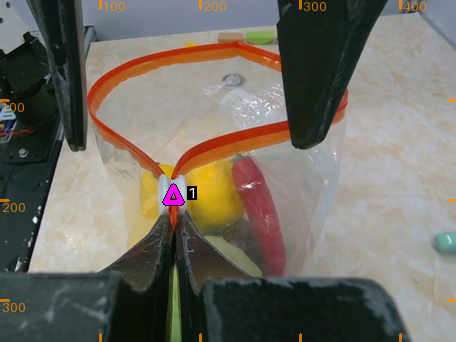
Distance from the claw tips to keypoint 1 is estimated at 1 inch.
